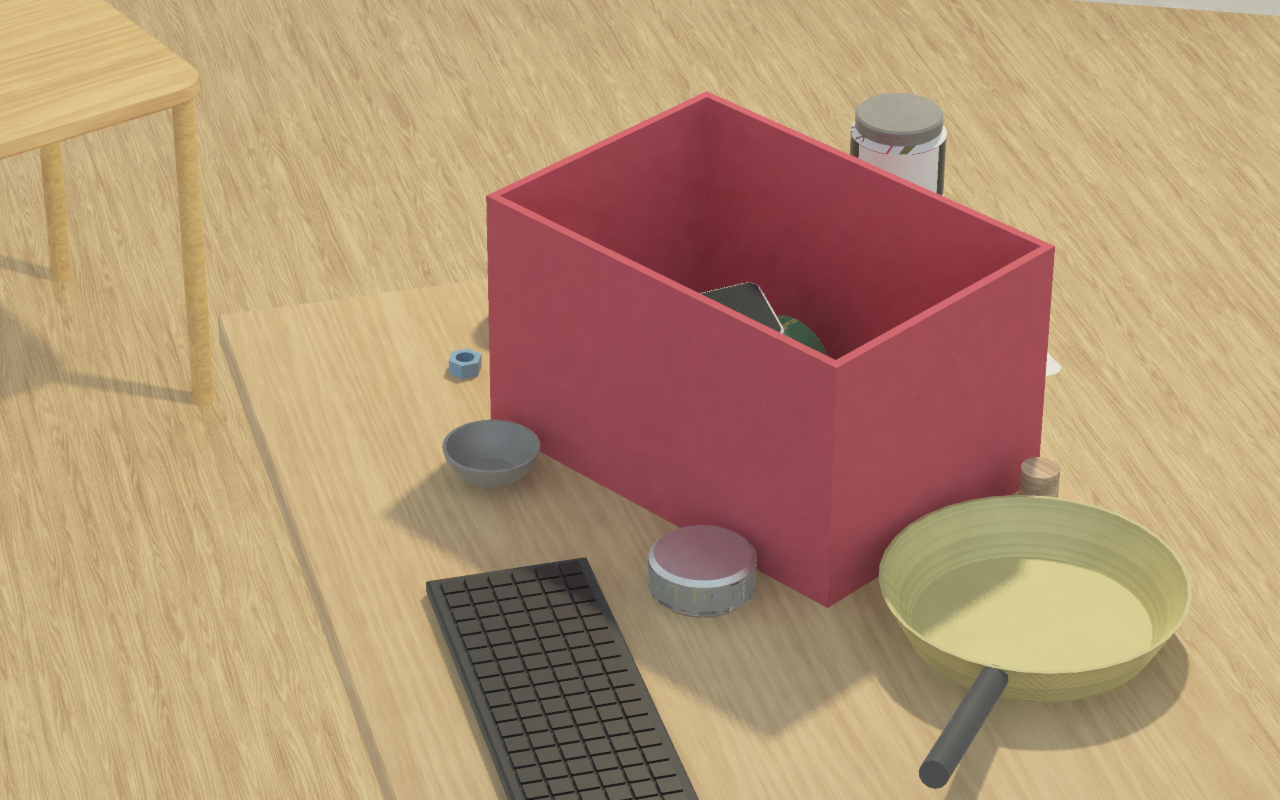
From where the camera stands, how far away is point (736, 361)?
284.8 cm

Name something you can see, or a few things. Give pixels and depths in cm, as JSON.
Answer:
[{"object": "pan", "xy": [1029, 604], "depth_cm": 288.3}, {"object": "nut", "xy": [465, 363], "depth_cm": 316.7}]

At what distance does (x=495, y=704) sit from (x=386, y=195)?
247.2cm

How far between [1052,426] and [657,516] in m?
1.734

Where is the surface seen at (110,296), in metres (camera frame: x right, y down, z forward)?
(-0.704, -0.138, 4.915)

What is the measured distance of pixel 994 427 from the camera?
296.3cm

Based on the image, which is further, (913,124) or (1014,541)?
(913,124)

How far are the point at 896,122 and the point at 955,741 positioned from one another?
2.605ft

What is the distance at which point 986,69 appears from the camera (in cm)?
549.1

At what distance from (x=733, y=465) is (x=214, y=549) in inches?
63.93

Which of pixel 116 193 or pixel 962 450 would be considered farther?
pixel 116 193

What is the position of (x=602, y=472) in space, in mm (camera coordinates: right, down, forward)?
(-31, 59, 3024)

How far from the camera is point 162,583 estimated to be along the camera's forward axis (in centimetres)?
434.9

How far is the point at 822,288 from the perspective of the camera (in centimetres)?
313.0

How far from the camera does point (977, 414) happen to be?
293.7 centimetres

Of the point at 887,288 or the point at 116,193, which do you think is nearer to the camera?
the point at 887,288

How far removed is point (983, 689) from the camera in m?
2.708

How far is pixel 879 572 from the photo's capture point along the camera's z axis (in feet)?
9.342
